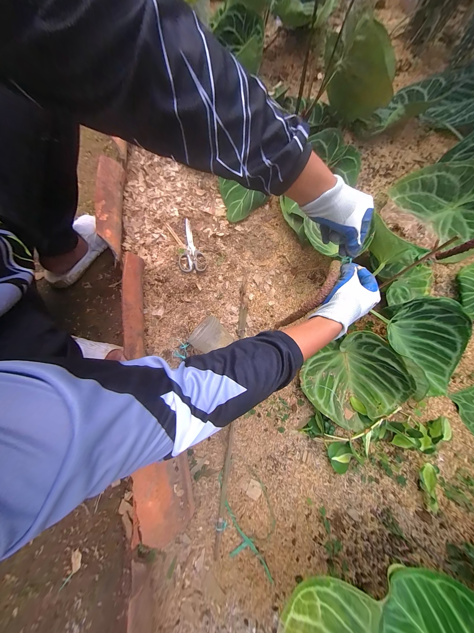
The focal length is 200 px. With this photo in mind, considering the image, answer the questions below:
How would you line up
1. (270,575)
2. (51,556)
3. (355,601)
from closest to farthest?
(355,601), (270,575), (51,556)

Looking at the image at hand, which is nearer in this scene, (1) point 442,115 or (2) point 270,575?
(2) point 270,575

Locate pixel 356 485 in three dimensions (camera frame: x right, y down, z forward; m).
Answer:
(0.269, 0.378, 0.447)

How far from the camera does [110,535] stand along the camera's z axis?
1.470 feet

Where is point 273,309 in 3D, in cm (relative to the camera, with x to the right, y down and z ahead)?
(10.0, -2.0, 54.9)

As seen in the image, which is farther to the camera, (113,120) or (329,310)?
(329,310)

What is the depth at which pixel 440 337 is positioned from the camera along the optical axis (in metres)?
0.448

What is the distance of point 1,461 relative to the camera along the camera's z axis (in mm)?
117

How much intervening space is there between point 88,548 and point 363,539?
0.598 metres

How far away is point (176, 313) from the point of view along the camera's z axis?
538 millimetres

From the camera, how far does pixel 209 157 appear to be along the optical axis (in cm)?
24.6

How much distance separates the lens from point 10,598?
0.424 meters

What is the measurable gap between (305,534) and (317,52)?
58.78 inches

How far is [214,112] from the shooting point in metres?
0.207

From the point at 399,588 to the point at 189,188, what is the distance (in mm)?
939

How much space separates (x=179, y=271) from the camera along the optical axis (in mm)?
559

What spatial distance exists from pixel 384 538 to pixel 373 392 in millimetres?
286

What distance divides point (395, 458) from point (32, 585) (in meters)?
0.838

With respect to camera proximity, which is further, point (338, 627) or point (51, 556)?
point (51, 556)

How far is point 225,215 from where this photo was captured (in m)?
0.621

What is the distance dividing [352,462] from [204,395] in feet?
1.474

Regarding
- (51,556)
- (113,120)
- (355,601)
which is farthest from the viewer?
(51,556)

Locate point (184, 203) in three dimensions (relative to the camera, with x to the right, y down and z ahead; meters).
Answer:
(-0.165, -0.355, 0.628)
